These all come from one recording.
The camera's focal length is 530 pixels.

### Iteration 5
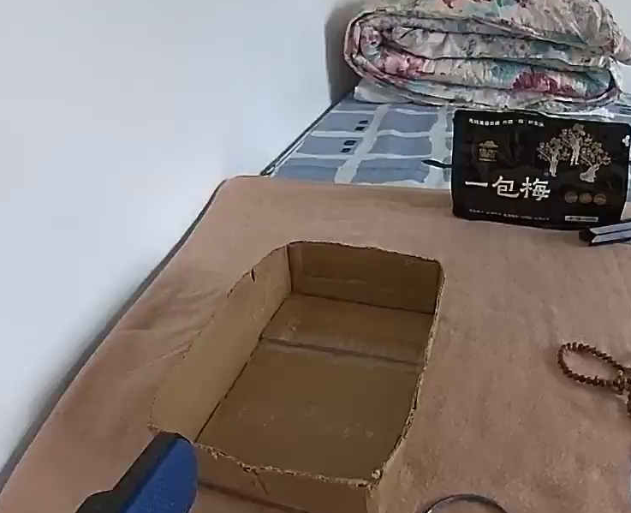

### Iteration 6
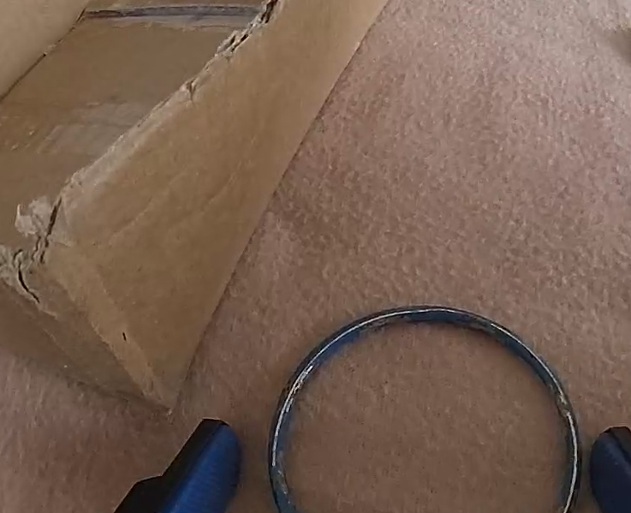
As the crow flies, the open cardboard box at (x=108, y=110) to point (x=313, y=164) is 9cm.
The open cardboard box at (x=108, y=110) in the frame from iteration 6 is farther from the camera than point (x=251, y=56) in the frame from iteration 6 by 9cm.
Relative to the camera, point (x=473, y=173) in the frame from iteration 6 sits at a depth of 15cm.
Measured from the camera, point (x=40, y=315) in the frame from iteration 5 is 45cm away.
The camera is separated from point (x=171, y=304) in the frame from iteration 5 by 57cm.
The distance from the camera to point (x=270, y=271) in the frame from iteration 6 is 14cm.
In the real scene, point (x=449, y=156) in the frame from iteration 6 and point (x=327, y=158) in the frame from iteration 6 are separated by 4cm, point to point.
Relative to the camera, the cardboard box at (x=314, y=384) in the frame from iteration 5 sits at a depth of 44cm.
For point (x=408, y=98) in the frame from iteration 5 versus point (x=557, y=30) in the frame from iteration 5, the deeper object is point (x=408, y=98) in the frame from iteration 5.
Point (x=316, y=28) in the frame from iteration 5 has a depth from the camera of 119cm.
